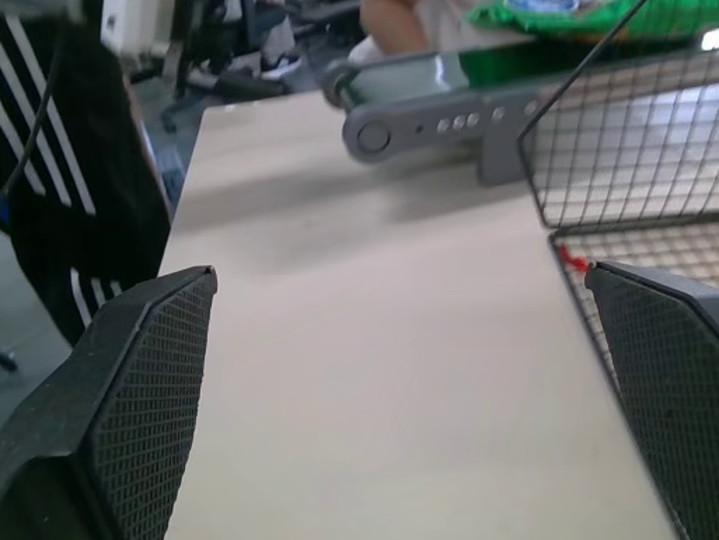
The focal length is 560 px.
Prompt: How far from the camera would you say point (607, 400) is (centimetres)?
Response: 25.8 centimetres.

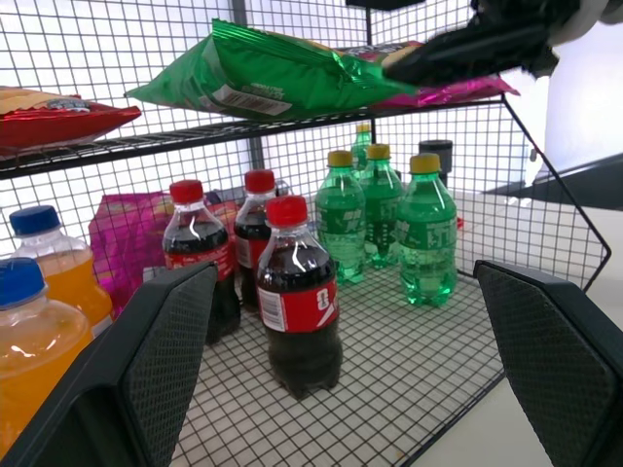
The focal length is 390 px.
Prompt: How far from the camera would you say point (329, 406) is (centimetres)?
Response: 28.5 centimetres.

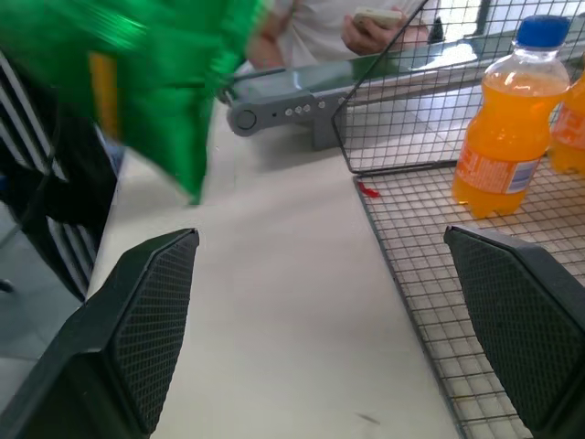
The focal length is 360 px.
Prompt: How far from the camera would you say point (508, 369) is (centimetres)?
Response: 7.4 centimetres.

